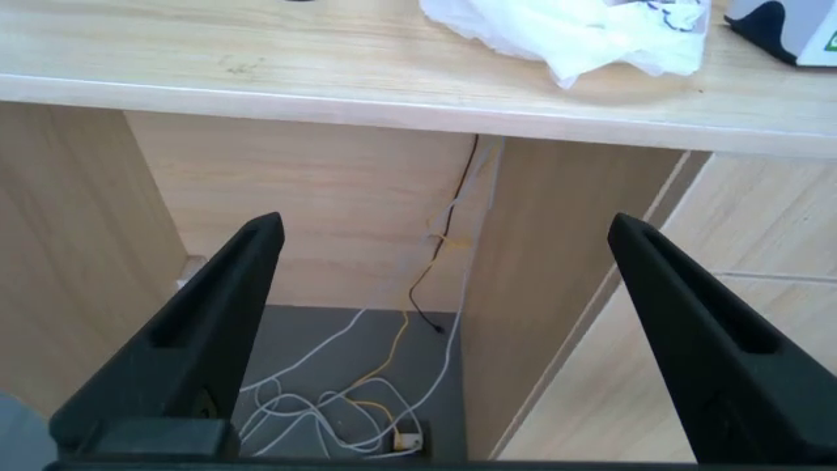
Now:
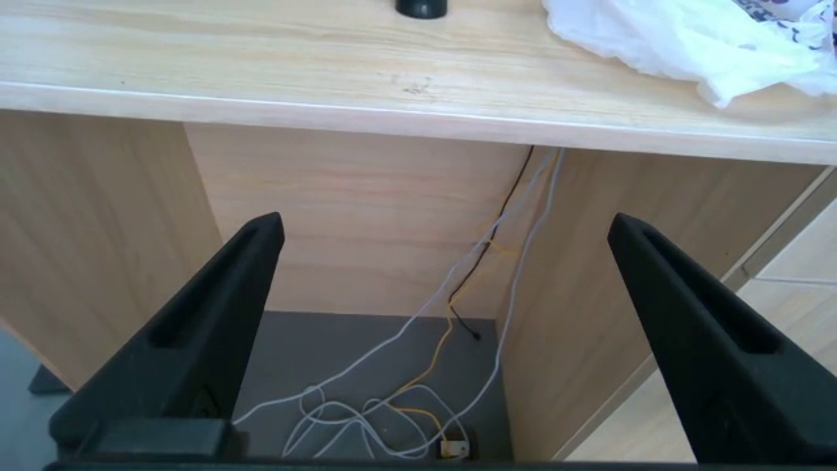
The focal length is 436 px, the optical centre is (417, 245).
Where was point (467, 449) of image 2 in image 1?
[420, 442]
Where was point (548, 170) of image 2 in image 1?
[492, 160]
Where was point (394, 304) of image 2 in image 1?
[355, 296]
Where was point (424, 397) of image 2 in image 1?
[380, 389]
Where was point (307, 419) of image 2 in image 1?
[262, 411]
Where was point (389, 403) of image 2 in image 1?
[344, 396]
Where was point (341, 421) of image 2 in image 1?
[295, 414]
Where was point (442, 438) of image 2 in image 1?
[395, 431]
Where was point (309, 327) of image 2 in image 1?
[270, 319]
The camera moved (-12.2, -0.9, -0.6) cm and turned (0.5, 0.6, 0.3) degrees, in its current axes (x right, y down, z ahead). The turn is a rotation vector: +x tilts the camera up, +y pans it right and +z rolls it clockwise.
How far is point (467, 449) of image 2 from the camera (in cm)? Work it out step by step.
In image 1: (420, 442)
Lens distortion: small
Corrected for the turn = (420, 442) rotated by (-0.5, -0.6, -0.3) degrees = (416, 447)
Disparity in x = 416 − 467 = -51 px
Pixels from centre = 416 − 417 = -1 px
Depth = (focal length × move right − pixels from centre × move ahead) ÷ disparity = (436 × (-12.2) − (-1) × (-0.6)) ÷ (-51) = (-5319.2 − 0.6) ÷ (-51) = -5319.8 ÷ (-51) = 104.3 cm
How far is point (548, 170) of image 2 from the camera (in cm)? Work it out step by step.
In image 1: (492, 160)
Lens distortion: small
Corrected for the turn = (492, 160) rotated by (-0.5, -0.6, -0.3) degrees = (487, 164)
Disparity in x = 487 − 548 = -61 px
Pixels from centre = 487 − 417 = 70 px
Depth = (focal length × move right − pixels from centre × move ahead) ÷ disparity = (436 × (-12.2) − 70 × (-0.6)) ÷ (-61) = (-5319.2 − (-42)) ÷ (-61) = -5277.2 ÷ (-61) = 86.5 cm
